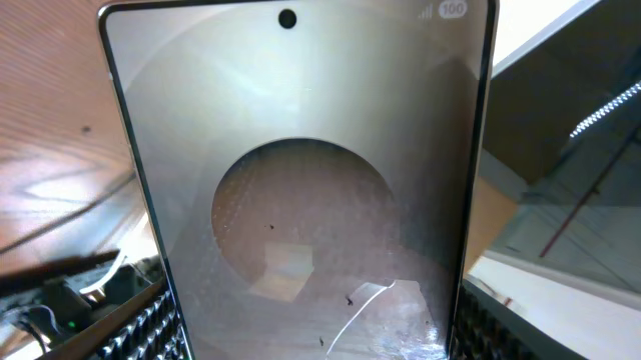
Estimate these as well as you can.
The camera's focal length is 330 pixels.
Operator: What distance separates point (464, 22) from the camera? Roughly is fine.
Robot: 69 mm
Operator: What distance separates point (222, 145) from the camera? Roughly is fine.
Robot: 82 mm
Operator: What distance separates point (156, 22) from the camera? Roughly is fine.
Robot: 71 mm
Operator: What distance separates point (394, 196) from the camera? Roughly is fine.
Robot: 85 mm
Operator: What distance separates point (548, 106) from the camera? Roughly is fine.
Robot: 1205 mm
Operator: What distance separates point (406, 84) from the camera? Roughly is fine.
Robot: 75 mm
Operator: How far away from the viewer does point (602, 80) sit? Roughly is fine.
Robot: 1153 mm
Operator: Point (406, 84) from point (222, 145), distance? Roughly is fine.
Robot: 47 mm
